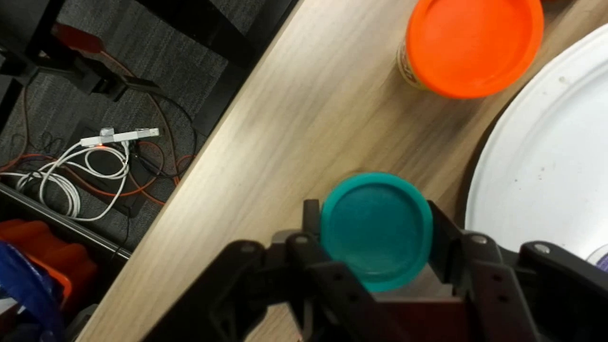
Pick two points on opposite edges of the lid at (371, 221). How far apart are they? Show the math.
Physical size ≈ 5.0 cm
Endpoints: (335, 188), (422, 267)
Size in pixels = √((422 - 335)² + (267 - 188)²) = 118 px
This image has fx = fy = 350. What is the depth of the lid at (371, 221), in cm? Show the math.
Distance from the camera = focal length · physical size / size in pixels = 350 · 5.0 / 118 = 14.8 cm
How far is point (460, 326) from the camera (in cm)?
8.7
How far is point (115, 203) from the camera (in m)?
1.357
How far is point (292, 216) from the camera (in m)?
0.209
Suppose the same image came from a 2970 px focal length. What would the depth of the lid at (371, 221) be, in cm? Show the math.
Distance from the camera = focal length · physical size / size in pixels = 2970 · 5.0 / 118 = 125.8 cm
